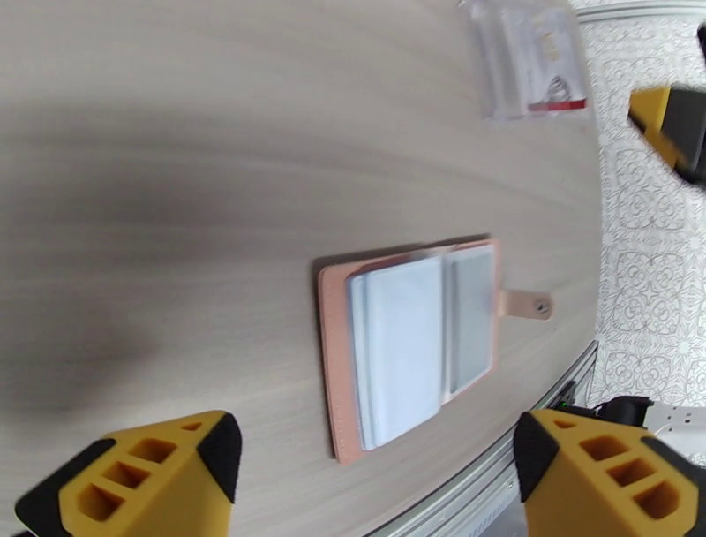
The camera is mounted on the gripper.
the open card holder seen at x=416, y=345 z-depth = 19 centimeters
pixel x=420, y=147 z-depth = 21 centimeters
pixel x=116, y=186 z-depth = 10 centimeters
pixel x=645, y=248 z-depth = 59 centimeters
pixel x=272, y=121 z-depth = 14 centimeters
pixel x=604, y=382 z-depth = 65 centimeters
